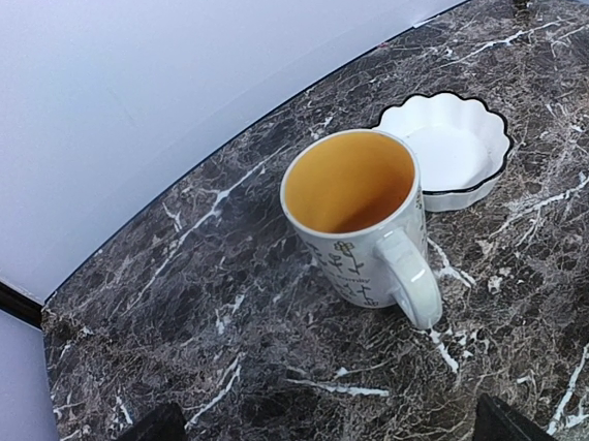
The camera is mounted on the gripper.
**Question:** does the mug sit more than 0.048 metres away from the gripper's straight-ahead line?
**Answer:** No.

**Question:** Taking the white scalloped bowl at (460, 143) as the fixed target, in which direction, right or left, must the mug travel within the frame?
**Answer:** Right.

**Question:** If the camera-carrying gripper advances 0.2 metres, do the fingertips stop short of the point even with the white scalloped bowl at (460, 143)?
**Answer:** Yes.

